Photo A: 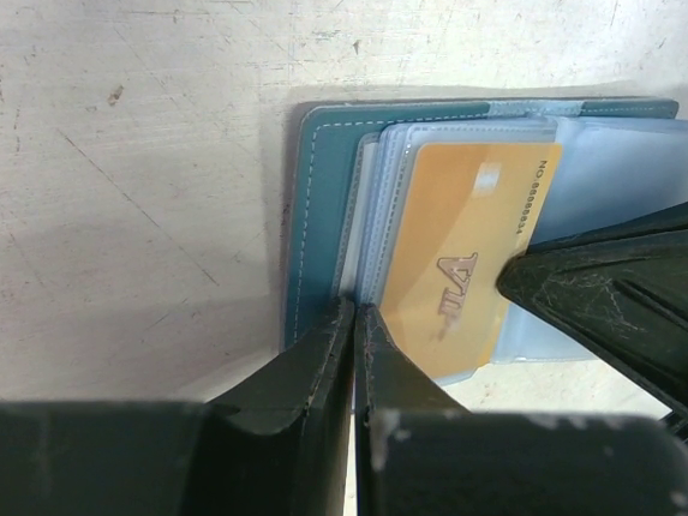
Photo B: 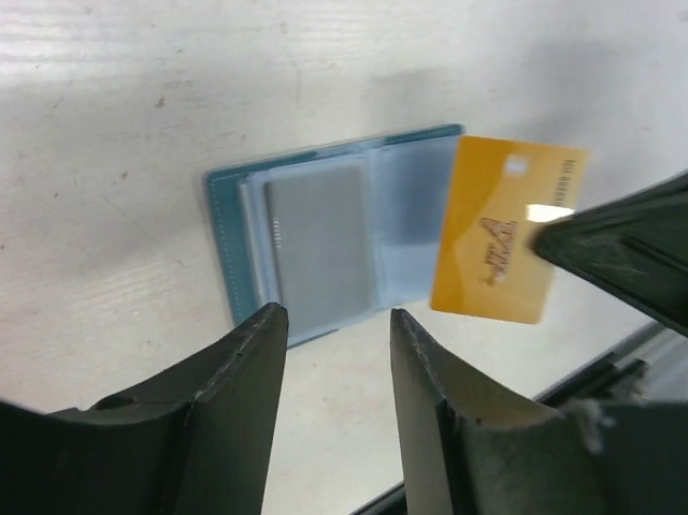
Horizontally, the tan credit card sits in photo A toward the right.
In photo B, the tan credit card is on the right.
